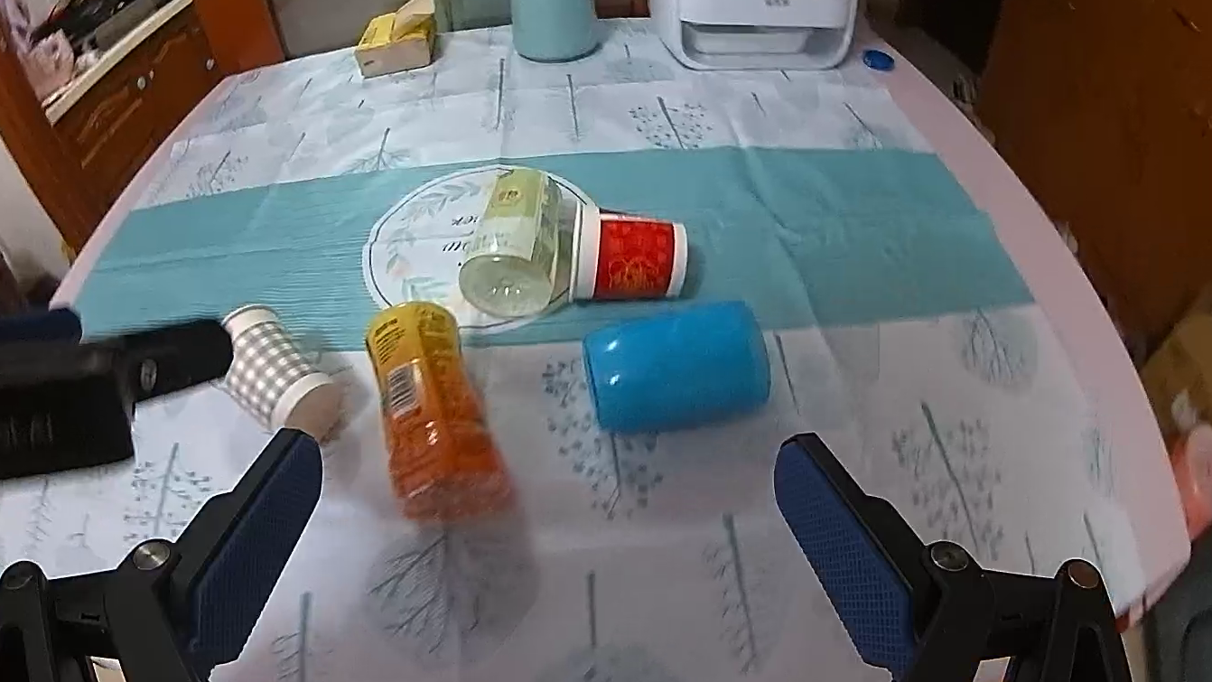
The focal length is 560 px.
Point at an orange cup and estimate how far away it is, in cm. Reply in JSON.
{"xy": [439, 410], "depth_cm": 30.0}
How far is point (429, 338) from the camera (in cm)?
34.1
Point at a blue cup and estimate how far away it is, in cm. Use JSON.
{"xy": [676, 365], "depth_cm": 31.2}
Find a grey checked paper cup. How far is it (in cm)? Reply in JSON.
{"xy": [277, 365], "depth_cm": 33.3}
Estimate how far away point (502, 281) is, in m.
0.396
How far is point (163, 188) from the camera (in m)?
0.621
